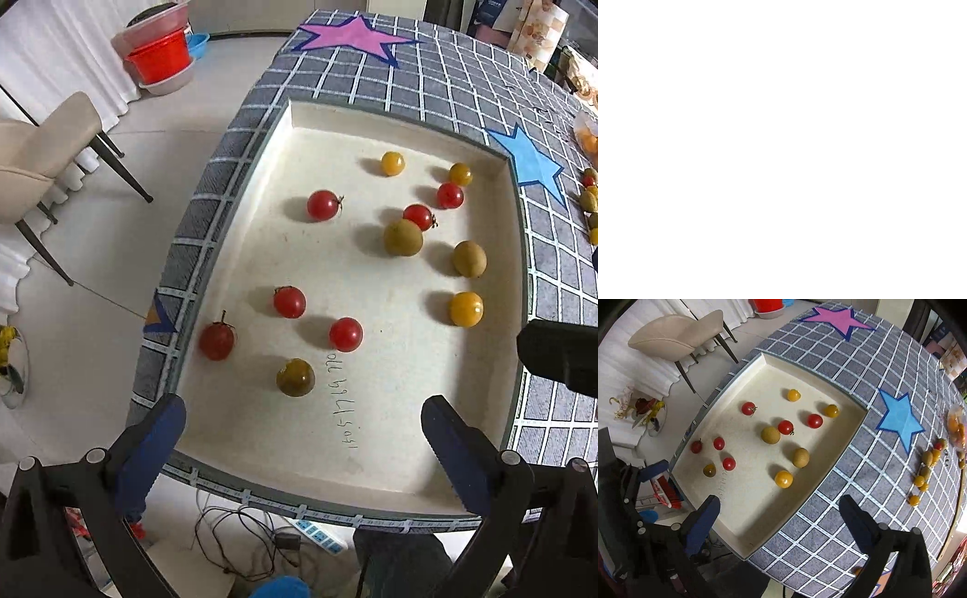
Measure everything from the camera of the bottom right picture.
Looking through the camera, the yellow fruit at pixel (783,479) is about 183 mm away.
The depth gap between the point at (836,549) and the farther point at (838,383) is 31 mm.
The point at (705,420) sits 218 mm from the camera.
